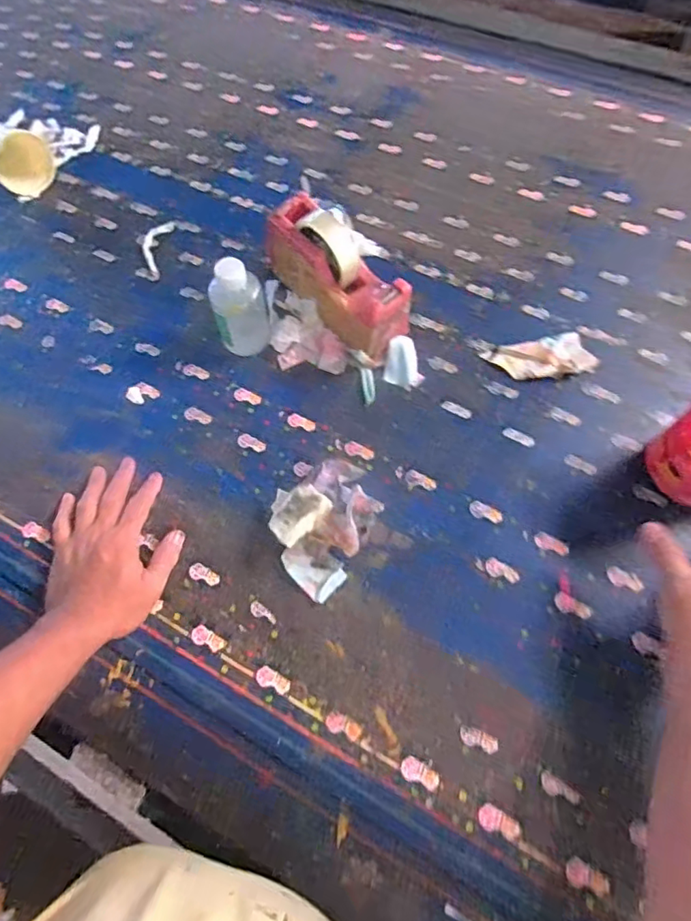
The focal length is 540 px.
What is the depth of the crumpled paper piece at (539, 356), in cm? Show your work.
Endpoints: (480, 357), (580, 337)
Actual span ≈ 12.5 cm
Span in the image = √((580 − 480)² + (357 − 337)²) = 102 px
Depth = focal length × actual span / span in the image = 540 × 12.5 / 102 = 66.2 cm
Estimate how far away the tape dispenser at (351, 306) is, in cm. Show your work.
Endpoints: (271, 213), (407, 335)
Actual span ≈ 22.1 cm
Span in the image = √((407 − 271)² + (335 − 213)²) = 183 px
Depth = focal length × actual span / span in the image = 540 × 22.1 / 183 = 65.2 cm
